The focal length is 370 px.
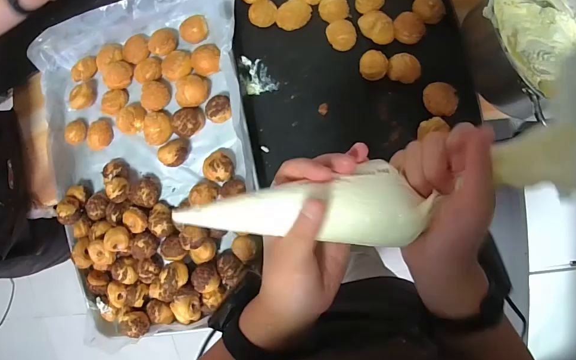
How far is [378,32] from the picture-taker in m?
0.59

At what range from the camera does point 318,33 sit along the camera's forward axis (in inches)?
24.50

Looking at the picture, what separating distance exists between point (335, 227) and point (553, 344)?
0.94m

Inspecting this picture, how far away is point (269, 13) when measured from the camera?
613 millimetres

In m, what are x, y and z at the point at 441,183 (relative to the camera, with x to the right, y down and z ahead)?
(0.111, 0.000, 0.250)

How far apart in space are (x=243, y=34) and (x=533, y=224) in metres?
0.81

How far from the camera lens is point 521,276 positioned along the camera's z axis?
805 mm

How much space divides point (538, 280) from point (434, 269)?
81.0 centimetres

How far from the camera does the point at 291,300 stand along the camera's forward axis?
0.27 meters

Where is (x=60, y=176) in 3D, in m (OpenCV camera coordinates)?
(-0.462, -0.021, 0.641)

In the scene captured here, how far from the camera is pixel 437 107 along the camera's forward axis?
0.58 metres

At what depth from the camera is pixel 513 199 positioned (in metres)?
0.81

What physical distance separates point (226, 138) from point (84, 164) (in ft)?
1.00

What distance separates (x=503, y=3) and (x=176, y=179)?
0.68 metres

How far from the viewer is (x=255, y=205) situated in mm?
250

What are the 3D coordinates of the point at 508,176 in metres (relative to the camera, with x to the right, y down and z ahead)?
(0.156, -0.007, 0.227)

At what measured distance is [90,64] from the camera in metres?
0.65

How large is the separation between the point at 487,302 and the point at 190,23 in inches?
24.91

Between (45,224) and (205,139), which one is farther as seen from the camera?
(45,224)
